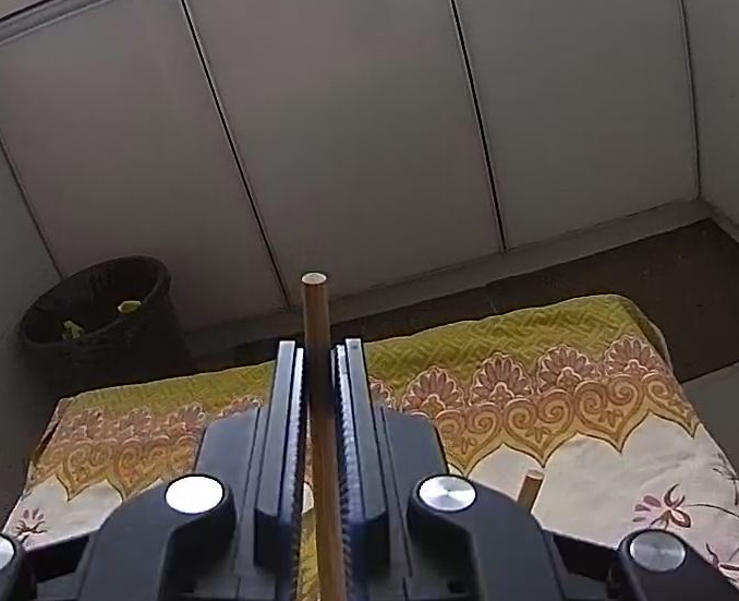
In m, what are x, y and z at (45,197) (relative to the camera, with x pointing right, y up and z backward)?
(-0.573, 0.169, -1.082)

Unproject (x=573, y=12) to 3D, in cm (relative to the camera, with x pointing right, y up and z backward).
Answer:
(33.8, 45.2, -97.9)

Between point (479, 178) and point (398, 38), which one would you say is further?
point (479, 178)

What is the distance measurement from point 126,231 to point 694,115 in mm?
1045

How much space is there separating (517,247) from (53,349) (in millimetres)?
804

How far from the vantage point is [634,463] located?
47.5 cm

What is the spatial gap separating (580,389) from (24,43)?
967mm

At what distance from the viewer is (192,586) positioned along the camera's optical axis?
2.85 inches

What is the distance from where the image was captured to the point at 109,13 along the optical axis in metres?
0.93

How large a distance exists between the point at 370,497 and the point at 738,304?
1130 mm

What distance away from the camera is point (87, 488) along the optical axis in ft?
1.91

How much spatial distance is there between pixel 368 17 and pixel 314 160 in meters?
0.25

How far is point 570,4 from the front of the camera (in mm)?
972

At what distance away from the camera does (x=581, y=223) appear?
119.2 centimetres

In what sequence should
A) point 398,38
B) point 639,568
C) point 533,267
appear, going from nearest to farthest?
point 639,568 → point 398,38 → point 533,267

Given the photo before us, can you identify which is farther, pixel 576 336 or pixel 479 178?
pixel 479 178

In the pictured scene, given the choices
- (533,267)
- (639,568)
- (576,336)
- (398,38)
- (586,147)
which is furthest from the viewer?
(533,267)

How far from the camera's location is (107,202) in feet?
3.59

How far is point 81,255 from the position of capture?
114.5 centimetres

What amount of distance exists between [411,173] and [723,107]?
1.799 feet

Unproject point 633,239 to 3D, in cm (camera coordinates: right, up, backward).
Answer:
(51.7, 10.6, -123.9)

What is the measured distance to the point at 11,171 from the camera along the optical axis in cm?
105.0

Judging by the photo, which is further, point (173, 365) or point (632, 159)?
point (632, 159)
